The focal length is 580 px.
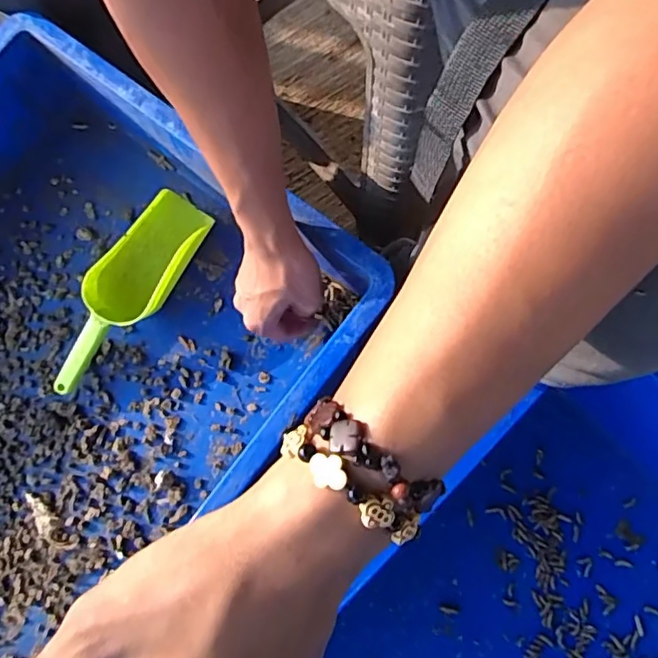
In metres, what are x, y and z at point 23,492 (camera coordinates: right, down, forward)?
(-0.312, 0.167, 0.596)

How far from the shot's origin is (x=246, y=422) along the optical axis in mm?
597

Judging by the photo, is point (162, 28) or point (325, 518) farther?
point (162, 28)

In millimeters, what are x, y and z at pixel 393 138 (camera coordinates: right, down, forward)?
(59, -176, 540)

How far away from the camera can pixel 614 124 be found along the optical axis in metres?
0.169

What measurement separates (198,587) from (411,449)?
7.4cm

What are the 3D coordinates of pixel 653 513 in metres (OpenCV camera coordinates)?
(0.352, 0.200, 0.632)

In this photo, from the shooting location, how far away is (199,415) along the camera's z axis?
0.599 metres

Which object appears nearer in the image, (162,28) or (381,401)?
(381,401)

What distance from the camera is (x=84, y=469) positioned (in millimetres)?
596

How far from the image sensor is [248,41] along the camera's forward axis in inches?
14.07

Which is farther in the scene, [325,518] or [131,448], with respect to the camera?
[131,448]

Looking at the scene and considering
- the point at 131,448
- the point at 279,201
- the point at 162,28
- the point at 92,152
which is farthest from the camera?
the point at 92,152

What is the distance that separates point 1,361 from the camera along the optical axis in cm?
61.9

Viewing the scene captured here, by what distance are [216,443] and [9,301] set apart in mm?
275

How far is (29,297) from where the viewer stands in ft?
2.068

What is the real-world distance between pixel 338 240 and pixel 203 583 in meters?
0.365

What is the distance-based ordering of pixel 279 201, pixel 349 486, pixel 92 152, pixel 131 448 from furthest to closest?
1. pixel 92 152
2. pixel 131 448
3. pixel 279 201
4. pixel 349 486

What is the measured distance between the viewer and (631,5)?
0.595 ft

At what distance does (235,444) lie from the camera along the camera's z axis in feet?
1.946

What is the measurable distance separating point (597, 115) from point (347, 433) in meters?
0.119

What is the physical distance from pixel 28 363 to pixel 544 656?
622mm

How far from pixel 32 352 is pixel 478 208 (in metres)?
0.569
